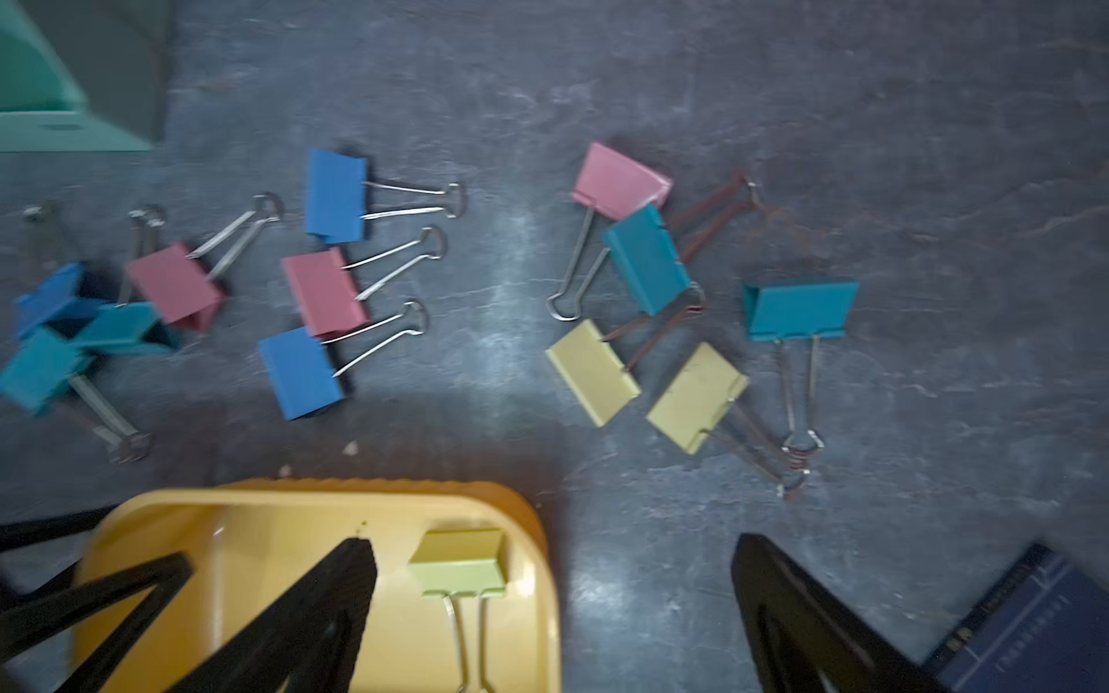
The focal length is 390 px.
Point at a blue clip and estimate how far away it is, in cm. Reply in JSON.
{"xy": [641, 243], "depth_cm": 21.9}
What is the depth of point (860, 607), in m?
0.219
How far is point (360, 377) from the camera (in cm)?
26.0
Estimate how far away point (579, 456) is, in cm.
24.2
